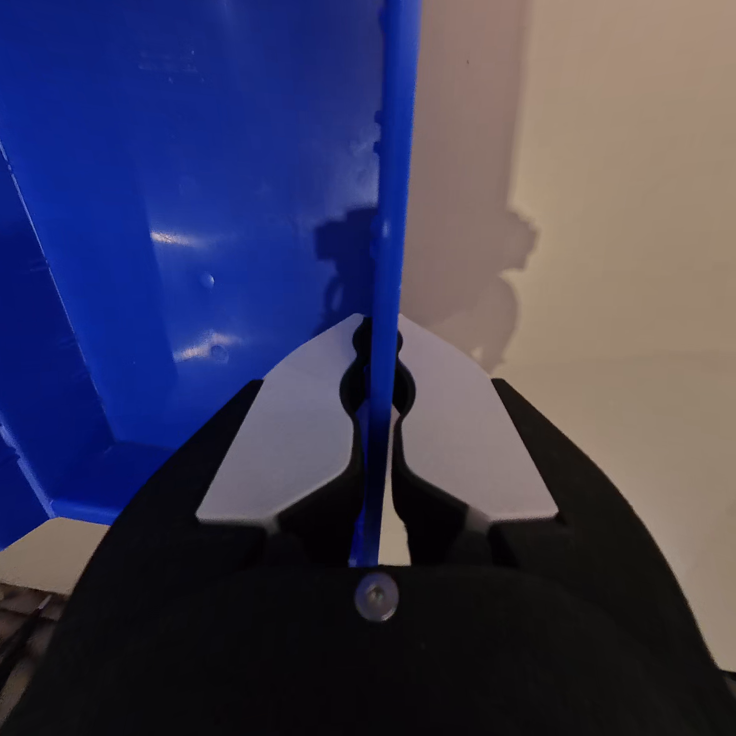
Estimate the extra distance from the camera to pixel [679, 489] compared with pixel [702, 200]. about 77 millimetres
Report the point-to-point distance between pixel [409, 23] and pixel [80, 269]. about 216 millimetres
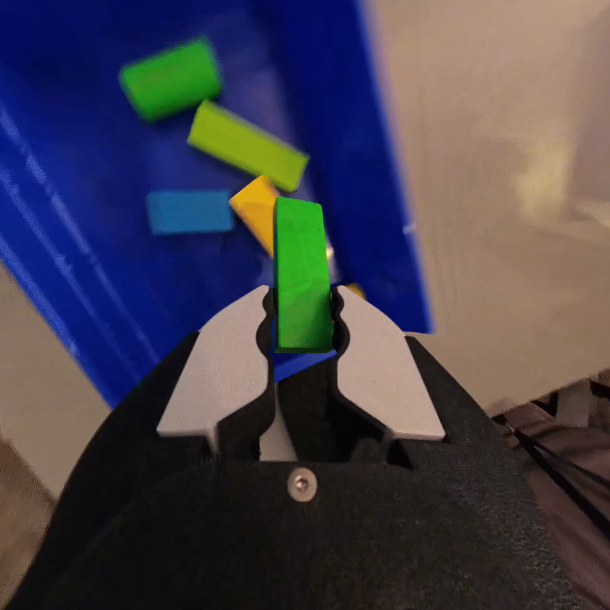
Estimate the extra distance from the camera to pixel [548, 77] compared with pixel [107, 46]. about 76 millimetres
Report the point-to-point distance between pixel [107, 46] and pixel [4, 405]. about 312 millimetres
